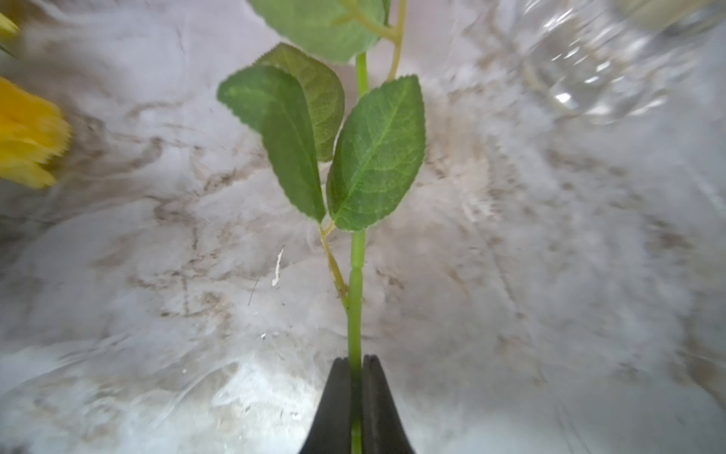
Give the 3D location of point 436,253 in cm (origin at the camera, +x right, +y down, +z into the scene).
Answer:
(4.1, 1.3, 13.1)

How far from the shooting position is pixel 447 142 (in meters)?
0.14

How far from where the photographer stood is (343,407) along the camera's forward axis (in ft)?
0.23

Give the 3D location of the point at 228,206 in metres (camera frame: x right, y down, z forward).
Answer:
(-0.068, -0.010, 0.134)

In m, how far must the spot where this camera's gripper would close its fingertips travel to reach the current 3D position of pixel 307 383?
0.04

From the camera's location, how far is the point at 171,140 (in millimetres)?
138

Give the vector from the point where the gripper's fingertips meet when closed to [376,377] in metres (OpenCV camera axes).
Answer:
(0.005, -0.006, -0.014)

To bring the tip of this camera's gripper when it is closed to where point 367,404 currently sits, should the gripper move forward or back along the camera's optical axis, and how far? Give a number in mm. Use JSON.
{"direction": "back", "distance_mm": 24}

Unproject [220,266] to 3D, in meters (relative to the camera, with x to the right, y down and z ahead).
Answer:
(-0.070, 0.019, 0.131)

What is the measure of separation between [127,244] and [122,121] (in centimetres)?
6.3

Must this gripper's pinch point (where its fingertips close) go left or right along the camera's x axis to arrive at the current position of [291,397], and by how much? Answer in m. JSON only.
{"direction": "left", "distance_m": 0.033}

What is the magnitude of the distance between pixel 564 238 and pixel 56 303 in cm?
26.3

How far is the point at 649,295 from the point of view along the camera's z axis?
0.13 metres

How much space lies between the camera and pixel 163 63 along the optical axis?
14.3cm

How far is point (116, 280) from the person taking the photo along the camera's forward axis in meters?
0.13

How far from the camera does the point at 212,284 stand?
0.427ft

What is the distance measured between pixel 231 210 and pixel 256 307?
0.05m

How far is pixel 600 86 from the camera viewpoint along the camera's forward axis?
0.13m

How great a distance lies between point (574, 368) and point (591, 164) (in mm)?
98

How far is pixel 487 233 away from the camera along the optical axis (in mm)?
132

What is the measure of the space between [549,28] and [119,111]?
0.23m

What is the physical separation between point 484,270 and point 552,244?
0.124ft
